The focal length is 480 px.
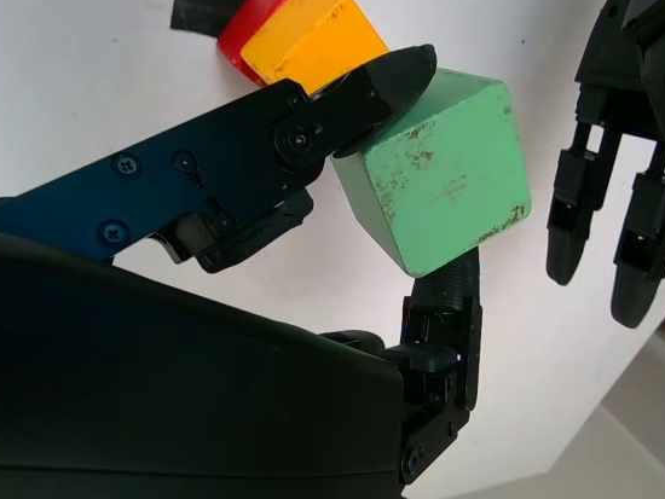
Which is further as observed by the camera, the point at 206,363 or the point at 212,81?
the point at 212,81

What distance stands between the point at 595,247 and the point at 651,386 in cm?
96.6

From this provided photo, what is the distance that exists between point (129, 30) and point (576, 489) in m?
0.986

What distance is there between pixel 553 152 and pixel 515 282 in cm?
14.5

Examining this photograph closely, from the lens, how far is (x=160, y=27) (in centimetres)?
25.3

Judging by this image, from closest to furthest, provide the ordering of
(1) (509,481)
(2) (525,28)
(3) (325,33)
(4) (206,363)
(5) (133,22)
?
(4) (206,363) < (3) (325,33) < (5) (133,22) < (2) (525,28) < (1) (509,481)

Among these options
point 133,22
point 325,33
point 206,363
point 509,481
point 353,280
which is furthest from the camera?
point 509,481

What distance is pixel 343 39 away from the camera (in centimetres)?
19.1

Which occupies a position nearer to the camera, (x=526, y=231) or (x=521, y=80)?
(x=521, y=80)

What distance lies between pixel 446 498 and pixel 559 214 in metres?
0.629

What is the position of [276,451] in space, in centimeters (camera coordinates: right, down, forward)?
(-0.8, 2.9, 6.9)

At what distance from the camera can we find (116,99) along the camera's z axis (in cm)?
26.6

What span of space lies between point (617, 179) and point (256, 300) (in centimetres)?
36.1

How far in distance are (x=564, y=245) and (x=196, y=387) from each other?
263 mm

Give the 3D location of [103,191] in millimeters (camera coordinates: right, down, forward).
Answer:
(-35, -9, 74)

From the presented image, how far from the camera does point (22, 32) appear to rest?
0.774 feet

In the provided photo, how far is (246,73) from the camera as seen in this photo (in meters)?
0.229

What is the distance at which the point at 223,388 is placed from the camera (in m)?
0.064

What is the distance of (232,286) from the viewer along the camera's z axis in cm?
36.6

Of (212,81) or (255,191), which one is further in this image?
(212,81)

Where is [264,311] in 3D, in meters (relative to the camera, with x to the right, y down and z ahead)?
(-0.055, 0.050, 0.391)

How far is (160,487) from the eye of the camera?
57 millimetres

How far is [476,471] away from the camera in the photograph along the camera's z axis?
722 millimetres
